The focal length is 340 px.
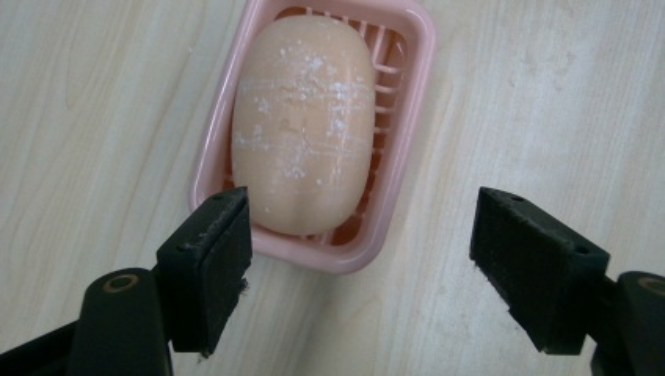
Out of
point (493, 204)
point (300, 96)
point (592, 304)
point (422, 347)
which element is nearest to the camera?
point (592, 304)

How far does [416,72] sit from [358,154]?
0.045m

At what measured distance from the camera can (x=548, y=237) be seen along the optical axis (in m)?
0.070

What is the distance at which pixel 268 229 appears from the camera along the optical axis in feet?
0.478

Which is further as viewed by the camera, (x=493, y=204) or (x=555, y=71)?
(x=555, y=71)

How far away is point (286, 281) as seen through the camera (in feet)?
0.559

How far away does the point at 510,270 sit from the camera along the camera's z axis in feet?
0.267

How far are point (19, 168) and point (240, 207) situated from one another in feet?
0.564

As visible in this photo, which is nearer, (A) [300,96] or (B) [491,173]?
(A) [300,96]

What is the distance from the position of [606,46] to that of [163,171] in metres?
0.237

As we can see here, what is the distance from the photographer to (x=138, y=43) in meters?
0.181

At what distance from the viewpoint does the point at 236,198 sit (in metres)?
0.087

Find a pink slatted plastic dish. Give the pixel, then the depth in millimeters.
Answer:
(408, 118), 142 millimeters

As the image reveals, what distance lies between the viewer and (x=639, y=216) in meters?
0.167

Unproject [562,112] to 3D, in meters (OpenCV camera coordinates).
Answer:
(0.116, -0.039, 0.171)

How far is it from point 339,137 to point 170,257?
0.262 ft

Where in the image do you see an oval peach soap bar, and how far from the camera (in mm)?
(301, 124), 130 mm

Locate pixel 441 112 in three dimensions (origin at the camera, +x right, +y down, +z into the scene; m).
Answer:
(0.055, -0.039, 0.173)

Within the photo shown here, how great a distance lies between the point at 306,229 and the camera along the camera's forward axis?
0.138 m
